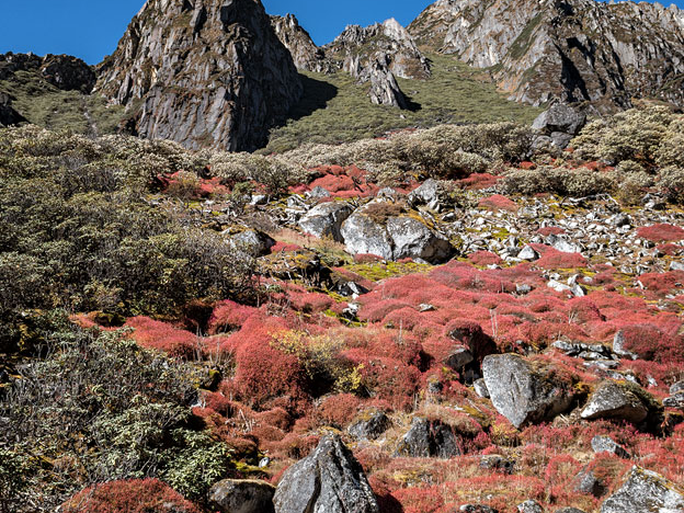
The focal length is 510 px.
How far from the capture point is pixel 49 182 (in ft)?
87.3

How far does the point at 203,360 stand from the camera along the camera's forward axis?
1710cm

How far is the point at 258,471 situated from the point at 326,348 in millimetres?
6242

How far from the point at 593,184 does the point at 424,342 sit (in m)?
31.5

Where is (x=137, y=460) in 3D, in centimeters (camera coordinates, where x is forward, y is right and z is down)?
(966, -411, 410)

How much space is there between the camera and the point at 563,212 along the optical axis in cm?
4096

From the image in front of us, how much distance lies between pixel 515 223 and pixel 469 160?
48.3ft

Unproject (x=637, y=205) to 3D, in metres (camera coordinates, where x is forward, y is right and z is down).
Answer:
(41.77, 22.82, -3.81)

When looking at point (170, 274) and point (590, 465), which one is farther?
point (170, 274)

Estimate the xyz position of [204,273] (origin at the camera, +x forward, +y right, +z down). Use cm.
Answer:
(2263, -628, 80)

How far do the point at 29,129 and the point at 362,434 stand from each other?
43.7m

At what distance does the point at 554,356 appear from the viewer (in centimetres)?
1919

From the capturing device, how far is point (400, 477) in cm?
1244

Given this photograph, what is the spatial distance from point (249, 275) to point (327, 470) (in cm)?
1501

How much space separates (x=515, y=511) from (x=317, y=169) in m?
44.4

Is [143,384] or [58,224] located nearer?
[143,384]

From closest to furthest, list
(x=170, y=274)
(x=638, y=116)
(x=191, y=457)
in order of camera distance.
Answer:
(x=191, y=457) < (x=170, y=274) < (x=638, y=116)

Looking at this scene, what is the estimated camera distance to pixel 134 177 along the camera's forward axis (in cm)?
3548

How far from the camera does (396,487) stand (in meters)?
11.9

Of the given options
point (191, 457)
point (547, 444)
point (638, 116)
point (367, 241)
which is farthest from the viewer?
point (638, 116)

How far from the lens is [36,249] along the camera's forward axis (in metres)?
18.4

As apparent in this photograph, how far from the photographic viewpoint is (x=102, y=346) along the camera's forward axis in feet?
42.5

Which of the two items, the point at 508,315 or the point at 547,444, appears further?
the point at 508,315
